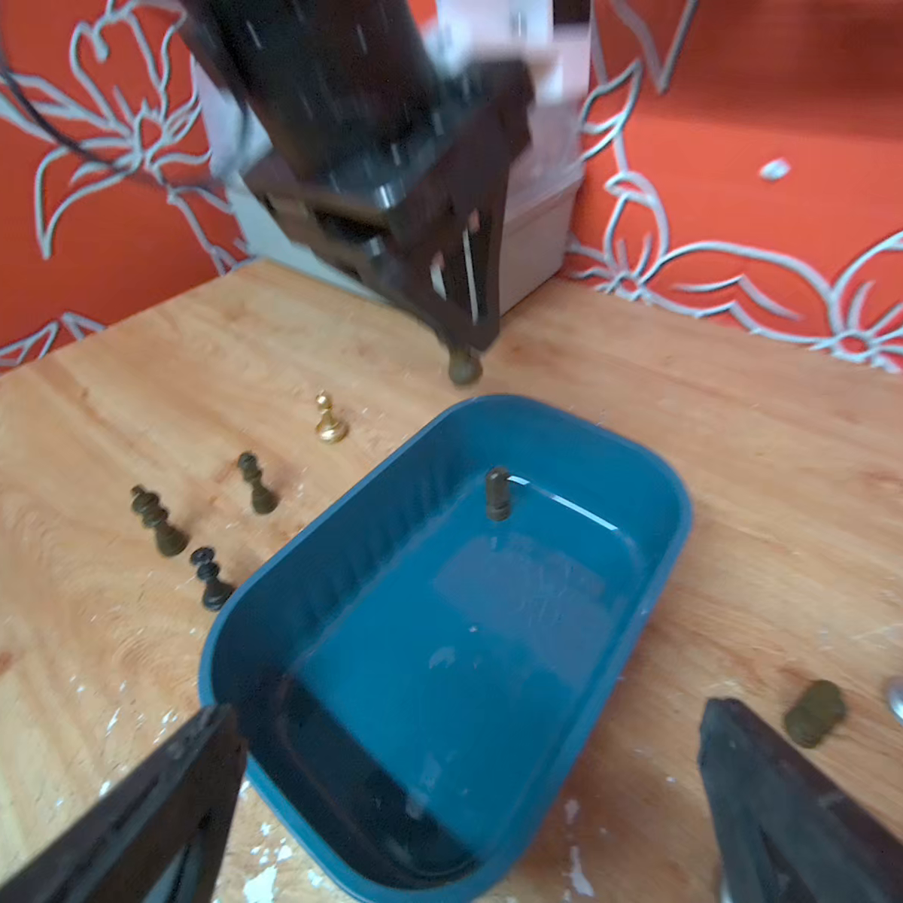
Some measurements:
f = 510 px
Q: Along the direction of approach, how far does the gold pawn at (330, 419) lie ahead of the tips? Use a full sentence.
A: The forward offset of the gold pawn at (330, 419) from the gripper's fingertips along the gripper's pointing direction is 13 in.
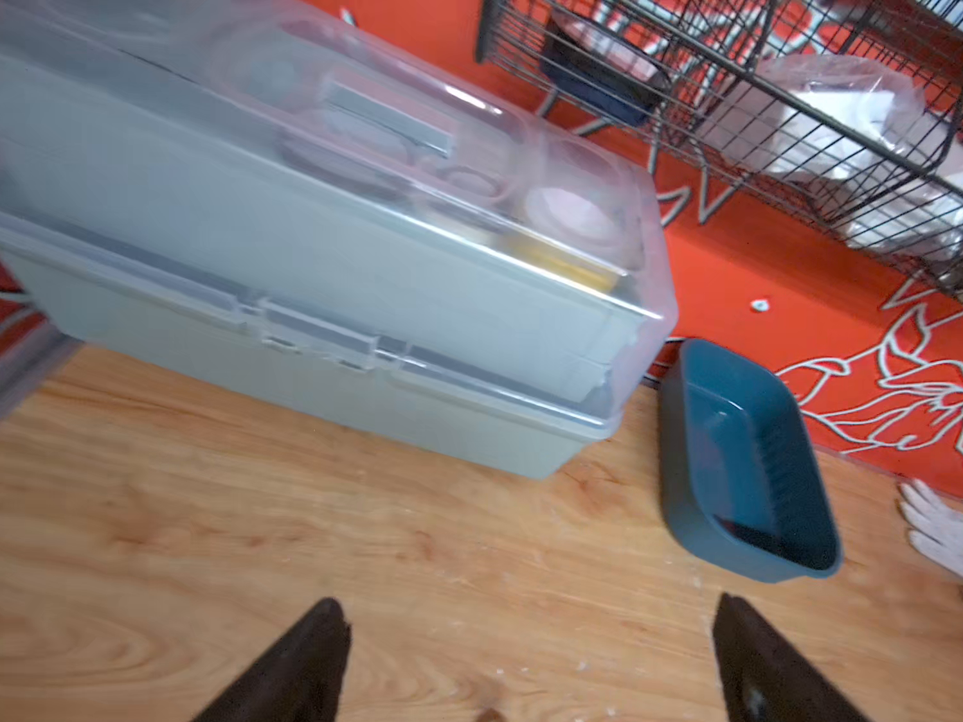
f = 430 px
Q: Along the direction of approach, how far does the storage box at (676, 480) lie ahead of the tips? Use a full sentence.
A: The forward offset of the storage box at (676, 480) from the gripper's fingertips along the gripper's pointing direction is 10 in.
